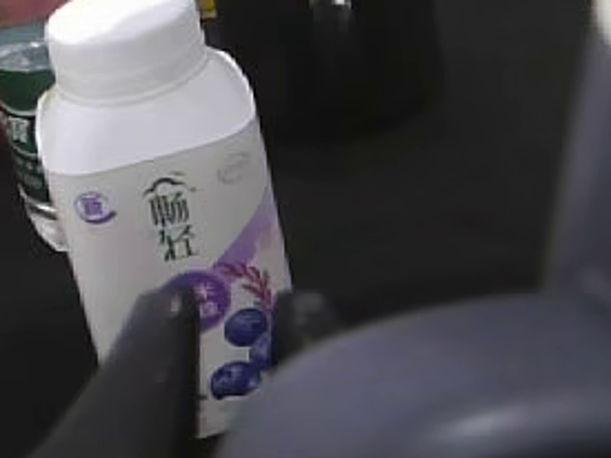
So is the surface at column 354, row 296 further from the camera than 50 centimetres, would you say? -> No.
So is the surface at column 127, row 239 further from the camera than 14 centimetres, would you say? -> Yes.
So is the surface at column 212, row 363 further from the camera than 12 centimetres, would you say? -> Yes.
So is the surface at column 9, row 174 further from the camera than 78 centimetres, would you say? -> No.
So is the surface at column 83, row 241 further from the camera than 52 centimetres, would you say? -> No.
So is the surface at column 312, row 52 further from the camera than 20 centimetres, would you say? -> Yes.
